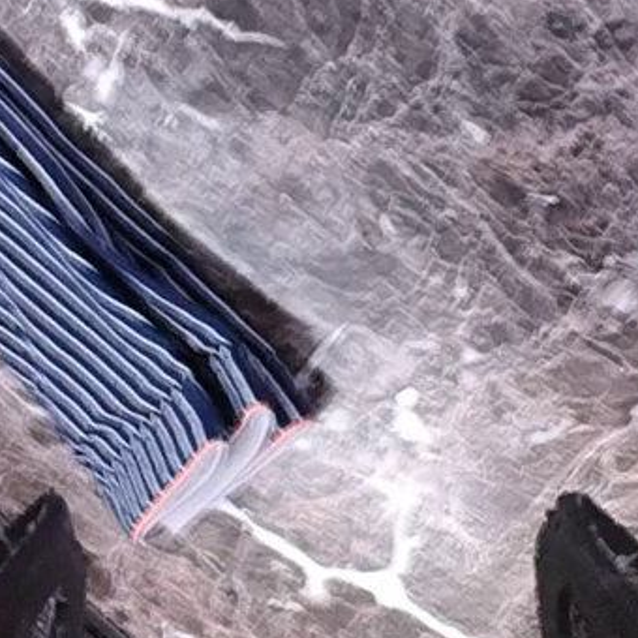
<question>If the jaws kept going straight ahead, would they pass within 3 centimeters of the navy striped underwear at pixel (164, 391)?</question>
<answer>No.</answer>
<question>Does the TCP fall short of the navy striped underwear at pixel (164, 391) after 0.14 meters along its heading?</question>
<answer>No.</answer>
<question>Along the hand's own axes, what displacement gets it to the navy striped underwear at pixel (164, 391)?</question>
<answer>Left: 4.6 centimeters; down: 4.2 centimeters; forward: 9.6 centimeters.</answer>
